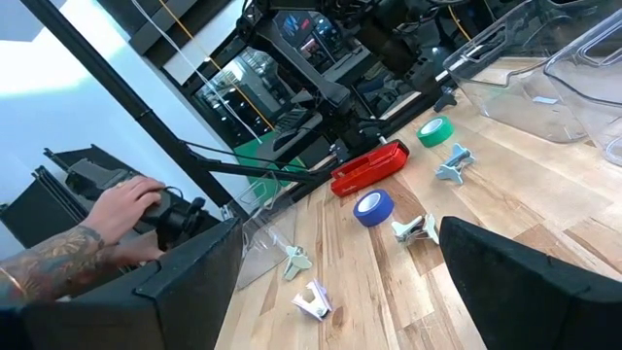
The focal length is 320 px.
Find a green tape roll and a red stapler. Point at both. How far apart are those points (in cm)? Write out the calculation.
Green tape roll: pixel (434, 131), depth ≈ 55.1 cm
Red stapler: pixel (381, 161), depth ≈ 58.1 cm
Offset across the image ≈ 10.1 cm
Depth offset = 58.1 - 55.1 = 3.0 cm
Total distance = √(offset across the image² + depth offset²) = √(10.1² + 3.0²) = 10.5 cm
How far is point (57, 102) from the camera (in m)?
2.839
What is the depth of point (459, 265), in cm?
9.6
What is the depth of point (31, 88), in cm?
275.5
